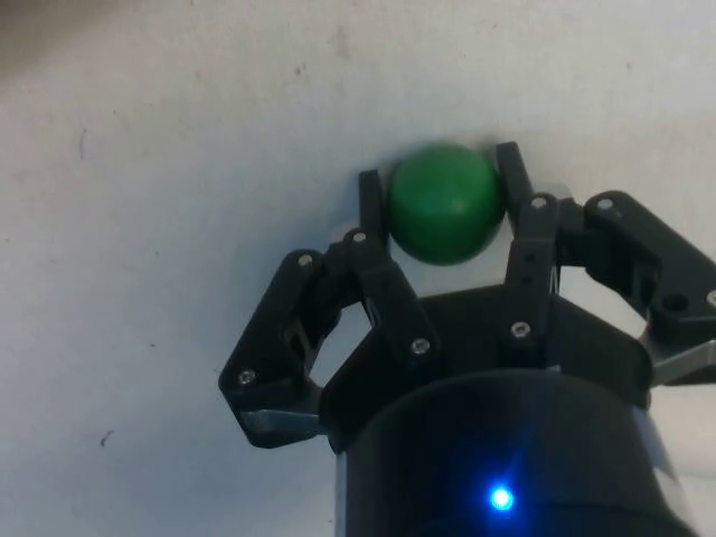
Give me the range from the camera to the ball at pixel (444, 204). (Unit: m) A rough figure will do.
That's 0.23 m.
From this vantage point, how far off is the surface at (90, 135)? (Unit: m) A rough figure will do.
0.24 m or so.
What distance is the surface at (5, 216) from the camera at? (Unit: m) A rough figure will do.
Maybe 0.26 m.
